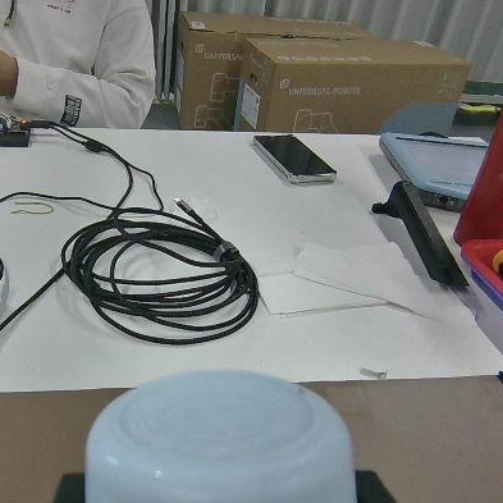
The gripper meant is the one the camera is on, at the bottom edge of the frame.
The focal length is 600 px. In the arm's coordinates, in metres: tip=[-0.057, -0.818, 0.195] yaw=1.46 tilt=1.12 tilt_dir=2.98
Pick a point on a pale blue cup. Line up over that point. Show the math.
Pale blue cup: at (222, 471)
Spot straight below the gripper: (216, 500)
Error right in the picture ≈ -0.005 m
Error up in the picture ≈ -0.026 m, after correcting for the viewing angle (in raw pixels, the point is above the landing spot)
Picture right, in the arm's axes = (cos(yaw), sin(yaw)) = (cos(1.46), sin(1.46)) = (0.111, 0.994)
Picture up, in the arm's axes = (-sin(yaw), cos(yaw)) = (-0.994, 0.111)
Move = error right × picture right + error up × picture up = -0.005 × (0.111, 0.994) + (-0.026) × (-0.994, 0.111) = (0.025, -0.008) m
New position = tip + move = (-0.057, -0.818) + (0.025, -0.008) = (-0.032, -0.826) m
Distance to move = √(0.025² + (-0.008)²) = 0.026 m
Lined up to begin with (within 0.02 m)? 0.026 ≥ 0.02, so no
